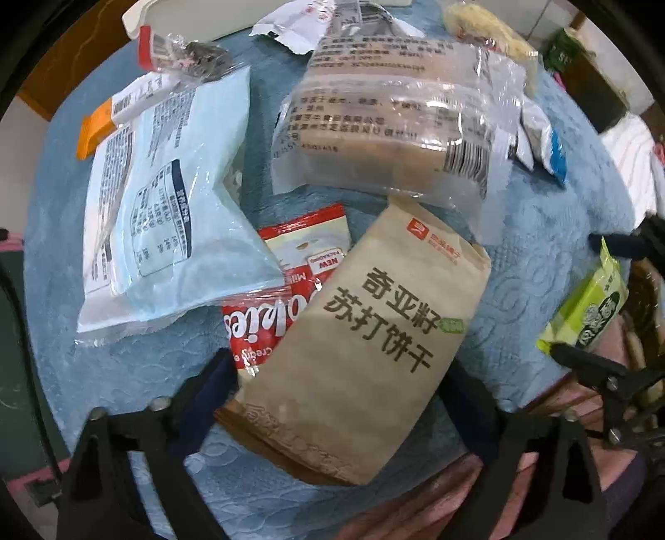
Out of point [250, 423] and the red-and-white sachet at pixel [269, 324], closest to the camera is point [250, 423].
Seen from the camera, point [426, 213] lies further off than point [287, 337] by about 2.2 cm.
The pale blue bag at pixel [166, 207] sits 8.4 cm from the camera.
Of the brown cracker packet at pixel [366, 332] and point [145, 333], the one in front from the camera's view is the brown cracker packet at pixel [366, 332].
